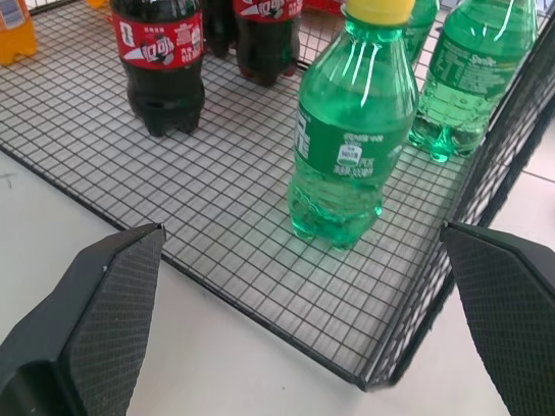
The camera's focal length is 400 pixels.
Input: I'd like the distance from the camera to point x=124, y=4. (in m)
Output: 0.254 meters.
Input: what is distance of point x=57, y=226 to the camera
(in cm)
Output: 26.3 centimeters.
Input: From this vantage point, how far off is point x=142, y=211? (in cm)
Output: 27.9 centimeters.
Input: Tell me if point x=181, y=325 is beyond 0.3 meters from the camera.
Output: No.
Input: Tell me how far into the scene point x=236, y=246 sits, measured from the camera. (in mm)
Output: 268 millimeters.
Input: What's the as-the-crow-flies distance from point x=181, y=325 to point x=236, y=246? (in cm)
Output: 6.4 centimeters.
